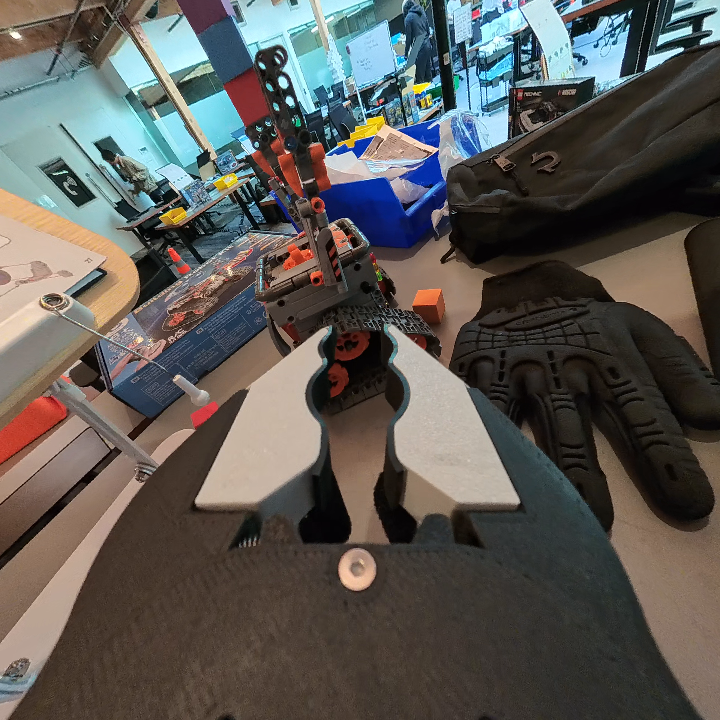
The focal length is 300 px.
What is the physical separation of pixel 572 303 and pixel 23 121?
8198 millimetres

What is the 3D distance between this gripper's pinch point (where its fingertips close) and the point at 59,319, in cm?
16.0

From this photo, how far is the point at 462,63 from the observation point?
4220 millimetres

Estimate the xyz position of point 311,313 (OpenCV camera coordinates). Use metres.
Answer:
(-0.039, -0.038, 0.243)

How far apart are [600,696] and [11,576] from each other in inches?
17.67

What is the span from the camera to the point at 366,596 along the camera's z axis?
0.046m

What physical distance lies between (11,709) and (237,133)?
573.5cm

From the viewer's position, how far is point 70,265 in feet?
0.616

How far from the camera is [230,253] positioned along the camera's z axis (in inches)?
20.50

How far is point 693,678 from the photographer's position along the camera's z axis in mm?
119

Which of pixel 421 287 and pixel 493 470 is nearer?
pixel 493 470

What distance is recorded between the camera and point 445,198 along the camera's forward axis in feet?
1.441

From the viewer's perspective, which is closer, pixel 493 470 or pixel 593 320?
pixel 493 470

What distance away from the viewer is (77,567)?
251 millimetres

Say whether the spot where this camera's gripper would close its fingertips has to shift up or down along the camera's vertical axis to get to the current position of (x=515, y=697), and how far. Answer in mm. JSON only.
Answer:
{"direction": "down", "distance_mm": 57}

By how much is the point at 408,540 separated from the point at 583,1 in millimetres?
2939

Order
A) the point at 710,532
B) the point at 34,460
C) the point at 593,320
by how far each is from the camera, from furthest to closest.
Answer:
the point at 34,460 > the point at 593,320 > the point at 710,532

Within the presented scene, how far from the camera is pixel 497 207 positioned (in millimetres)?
297

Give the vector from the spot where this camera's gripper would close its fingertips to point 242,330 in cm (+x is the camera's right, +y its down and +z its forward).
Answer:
(-15.9, -2.4, 25.6)

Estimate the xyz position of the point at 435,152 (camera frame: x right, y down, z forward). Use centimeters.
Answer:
(12.7, -34.9, 50.7)

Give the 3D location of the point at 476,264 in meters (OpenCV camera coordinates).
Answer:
(0.138, -0.113, 0.357)

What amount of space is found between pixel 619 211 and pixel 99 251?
1.471 feet

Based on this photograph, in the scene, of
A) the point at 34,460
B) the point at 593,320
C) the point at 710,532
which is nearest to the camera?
the point at 710,532

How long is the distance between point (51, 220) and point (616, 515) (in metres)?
0.395

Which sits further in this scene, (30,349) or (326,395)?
(30,349)

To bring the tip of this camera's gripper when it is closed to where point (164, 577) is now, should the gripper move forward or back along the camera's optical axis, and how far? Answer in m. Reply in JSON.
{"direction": "back", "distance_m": 0.100}

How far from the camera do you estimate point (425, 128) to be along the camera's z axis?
49.1 cm
